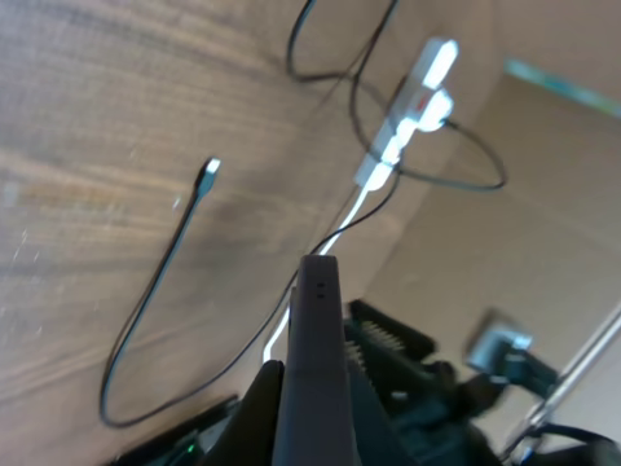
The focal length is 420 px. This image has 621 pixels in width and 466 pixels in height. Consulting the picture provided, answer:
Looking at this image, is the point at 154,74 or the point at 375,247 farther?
the point at 375,247

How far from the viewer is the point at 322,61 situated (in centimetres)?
37.7

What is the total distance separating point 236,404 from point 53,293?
0.483 metres

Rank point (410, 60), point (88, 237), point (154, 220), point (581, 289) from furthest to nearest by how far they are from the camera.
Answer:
point (581, 289), point (410, 60), point (154, 220), point (88, 237)

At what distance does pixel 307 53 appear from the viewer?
355 millimetres

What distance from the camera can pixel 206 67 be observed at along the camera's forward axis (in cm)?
28.1

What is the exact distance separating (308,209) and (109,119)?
1.002 ft

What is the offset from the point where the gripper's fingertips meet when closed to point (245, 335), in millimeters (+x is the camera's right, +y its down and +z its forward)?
(-88, 111, 493)

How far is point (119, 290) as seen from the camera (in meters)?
0.334

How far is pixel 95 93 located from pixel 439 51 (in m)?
0.428

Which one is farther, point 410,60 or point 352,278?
point 352,278

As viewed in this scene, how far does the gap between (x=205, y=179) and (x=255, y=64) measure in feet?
0.318

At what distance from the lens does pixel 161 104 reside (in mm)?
267

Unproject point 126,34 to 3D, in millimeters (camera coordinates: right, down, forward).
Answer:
(-100, -108, 224)

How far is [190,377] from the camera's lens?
0.524 meters

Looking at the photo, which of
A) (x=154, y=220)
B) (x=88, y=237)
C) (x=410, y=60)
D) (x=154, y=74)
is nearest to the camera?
(x=154, y=74)

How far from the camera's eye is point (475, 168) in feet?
3.063

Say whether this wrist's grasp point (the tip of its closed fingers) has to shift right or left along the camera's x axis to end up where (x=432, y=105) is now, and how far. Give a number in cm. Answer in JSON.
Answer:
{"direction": "right", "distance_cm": 15.3}

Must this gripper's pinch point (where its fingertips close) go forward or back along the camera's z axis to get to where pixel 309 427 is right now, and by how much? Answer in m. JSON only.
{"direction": "back", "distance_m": 0.029}

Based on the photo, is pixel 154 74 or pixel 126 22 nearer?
pixel 126 22

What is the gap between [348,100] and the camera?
45.2 centimetres

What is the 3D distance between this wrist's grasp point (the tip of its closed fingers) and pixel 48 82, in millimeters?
203

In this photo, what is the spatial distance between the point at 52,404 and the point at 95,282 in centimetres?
12.8

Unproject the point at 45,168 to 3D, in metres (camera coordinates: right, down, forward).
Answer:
(-0.149, -0.036, 0.230)

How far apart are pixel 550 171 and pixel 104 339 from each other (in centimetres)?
87.4

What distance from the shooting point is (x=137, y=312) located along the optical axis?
0.369 m

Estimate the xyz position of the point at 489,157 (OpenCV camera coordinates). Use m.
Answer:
(0.387, -0.164, 0.919)
